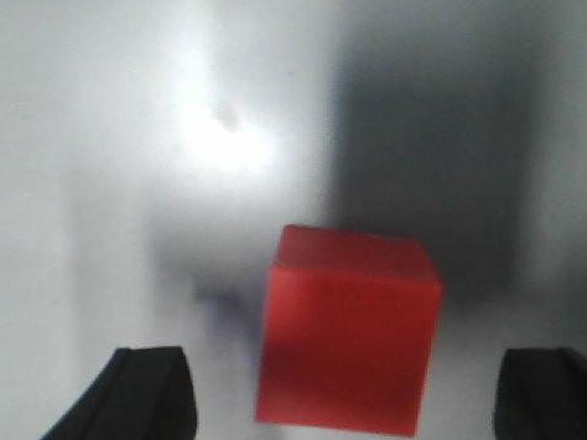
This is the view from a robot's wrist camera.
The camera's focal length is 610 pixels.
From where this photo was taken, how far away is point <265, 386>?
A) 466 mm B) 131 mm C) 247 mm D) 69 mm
B)
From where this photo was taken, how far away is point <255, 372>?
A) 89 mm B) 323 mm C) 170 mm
C)
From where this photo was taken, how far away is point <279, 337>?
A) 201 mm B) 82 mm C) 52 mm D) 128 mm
D)
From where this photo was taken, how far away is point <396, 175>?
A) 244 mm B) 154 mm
B)
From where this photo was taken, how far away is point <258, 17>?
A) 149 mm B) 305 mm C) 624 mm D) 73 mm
A)
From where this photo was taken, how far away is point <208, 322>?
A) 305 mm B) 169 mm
B)
